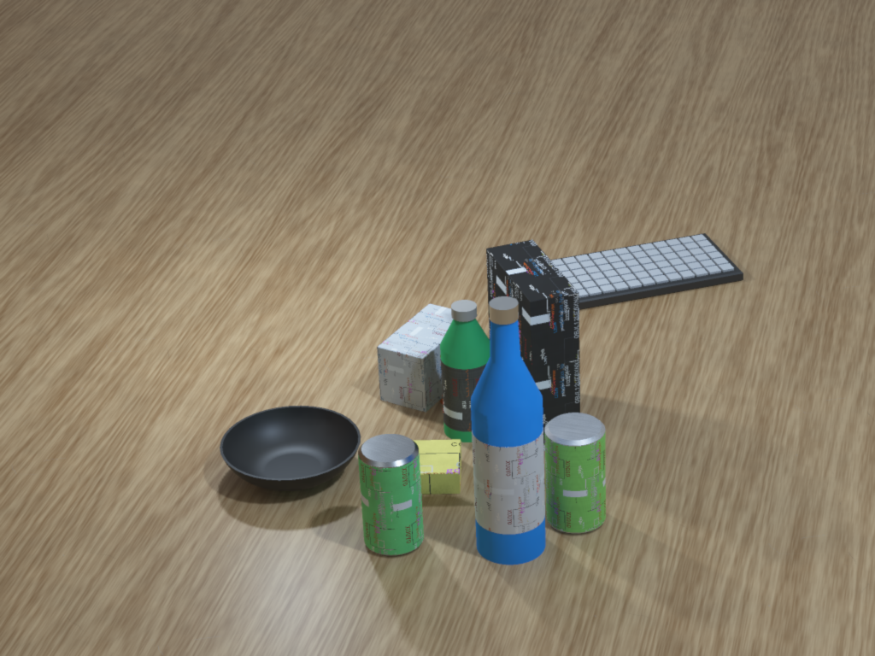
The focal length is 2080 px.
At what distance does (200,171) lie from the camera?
3197 mm

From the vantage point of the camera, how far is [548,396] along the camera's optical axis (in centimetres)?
241.4

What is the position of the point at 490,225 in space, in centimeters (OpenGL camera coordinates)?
(7.6, 14.7, -298.5)

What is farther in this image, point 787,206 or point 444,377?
point 787,206

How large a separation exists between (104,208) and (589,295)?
30.89 inches

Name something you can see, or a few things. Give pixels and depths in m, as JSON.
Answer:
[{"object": "bottle", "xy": [507, 448], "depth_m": 2.176}]

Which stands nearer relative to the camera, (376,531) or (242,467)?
(376,531)

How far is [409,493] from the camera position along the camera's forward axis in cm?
223.6

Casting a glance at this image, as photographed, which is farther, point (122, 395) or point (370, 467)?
point (122, 395)

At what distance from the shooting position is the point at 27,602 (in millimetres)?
2225

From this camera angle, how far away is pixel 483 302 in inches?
109.45

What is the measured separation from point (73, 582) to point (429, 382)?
51.7cm

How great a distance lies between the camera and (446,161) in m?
3.19

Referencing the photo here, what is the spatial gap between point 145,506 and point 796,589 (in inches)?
29.19

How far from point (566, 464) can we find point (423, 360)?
0.32 m

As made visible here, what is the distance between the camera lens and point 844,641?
2106 millimetres

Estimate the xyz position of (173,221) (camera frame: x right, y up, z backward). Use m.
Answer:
(-0.387, 0.156, -3.043)

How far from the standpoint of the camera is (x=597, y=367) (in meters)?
2.62
